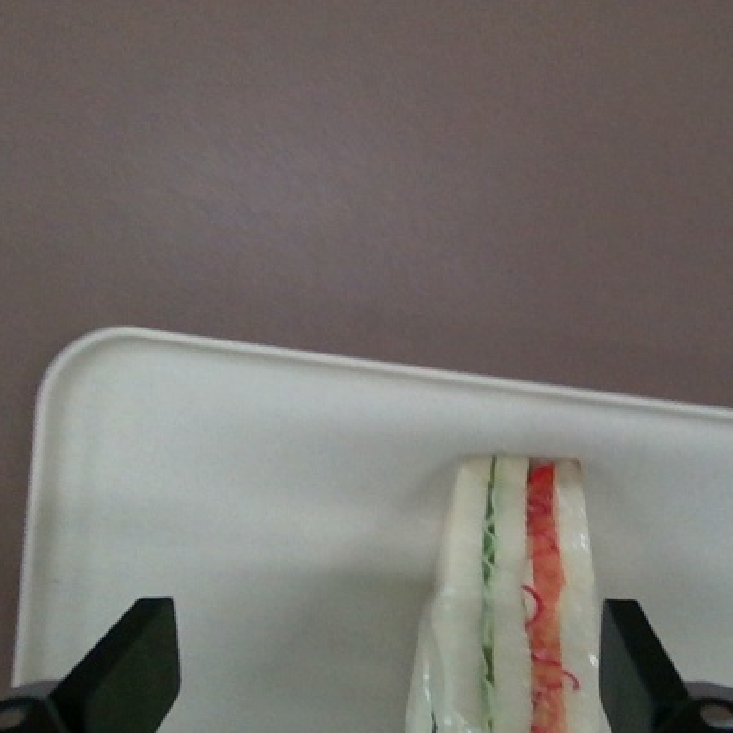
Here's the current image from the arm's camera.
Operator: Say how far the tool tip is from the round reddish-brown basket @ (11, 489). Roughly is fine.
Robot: I can't see the round reddish-brown basket here.
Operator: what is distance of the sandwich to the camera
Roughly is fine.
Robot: About 9 inches.
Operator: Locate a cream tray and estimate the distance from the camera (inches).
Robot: (221, 481), 11 inches
